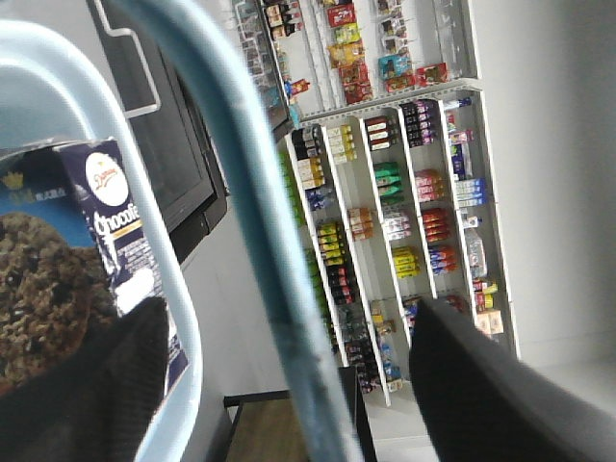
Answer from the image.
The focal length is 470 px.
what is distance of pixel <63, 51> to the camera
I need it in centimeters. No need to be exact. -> It's roughly 21 centimeters from the lens.
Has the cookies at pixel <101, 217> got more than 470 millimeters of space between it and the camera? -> nope
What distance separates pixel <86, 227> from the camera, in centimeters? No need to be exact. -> It's 19 centimeters away.
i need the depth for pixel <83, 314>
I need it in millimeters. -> Pixel <83, 314> sits about 195 millimeters away.
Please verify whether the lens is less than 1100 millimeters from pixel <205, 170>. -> yep
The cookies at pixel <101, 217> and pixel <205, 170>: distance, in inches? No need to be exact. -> Approximately 23 inches.
